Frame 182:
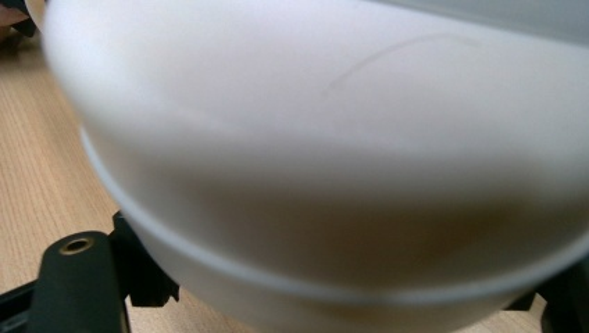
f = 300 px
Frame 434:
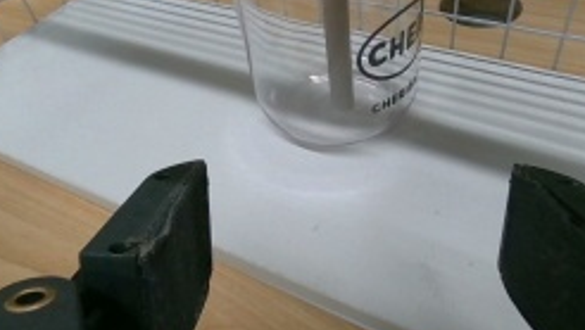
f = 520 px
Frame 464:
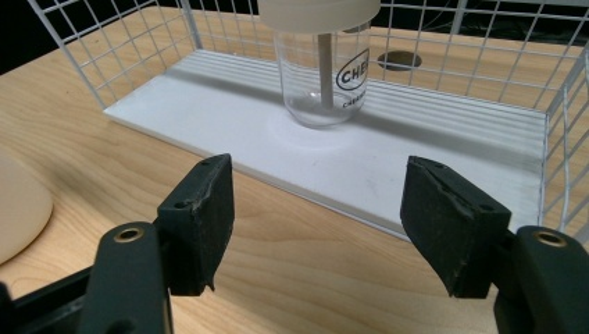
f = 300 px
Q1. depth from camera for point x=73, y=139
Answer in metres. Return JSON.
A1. {"value_m": 0.322}

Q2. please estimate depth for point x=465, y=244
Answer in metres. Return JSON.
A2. {"value_m": 0.072}

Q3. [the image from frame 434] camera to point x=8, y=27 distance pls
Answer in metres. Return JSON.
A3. {"value_m": 0.381}

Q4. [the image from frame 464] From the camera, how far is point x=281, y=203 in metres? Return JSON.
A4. {"value_m": 0.227}

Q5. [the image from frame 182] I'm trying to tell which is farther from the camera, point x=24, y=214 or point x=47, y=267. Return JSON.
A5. {"value": "point x=24, y=214"}

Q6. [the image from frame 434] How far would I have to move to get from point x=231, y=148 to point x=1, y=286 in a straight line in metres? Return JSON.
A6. {"value_m": 0.111}

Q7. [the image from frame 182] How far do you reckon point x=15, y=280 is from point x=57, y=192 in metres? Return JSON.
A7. {"value_m": 0.055}

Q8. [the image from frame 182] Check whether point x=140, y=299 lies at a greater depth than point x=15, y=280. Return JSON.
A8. {"value": false}

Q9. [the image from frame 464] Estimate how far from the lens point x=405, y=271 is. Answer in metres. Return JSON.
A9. {"value_m": 0.180}

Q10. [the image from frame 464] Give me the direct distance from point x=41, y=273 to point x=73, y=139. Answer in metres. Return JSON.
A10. {"value_m": 0.164}

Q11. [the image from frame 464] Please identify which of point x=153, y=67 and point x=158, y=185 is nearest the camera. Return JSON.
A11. {"value": "point x=158, y=185"}

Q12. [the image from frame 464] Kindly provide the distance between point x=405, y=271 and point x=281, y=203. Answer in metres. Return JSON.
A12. {"value_m": 0.096}

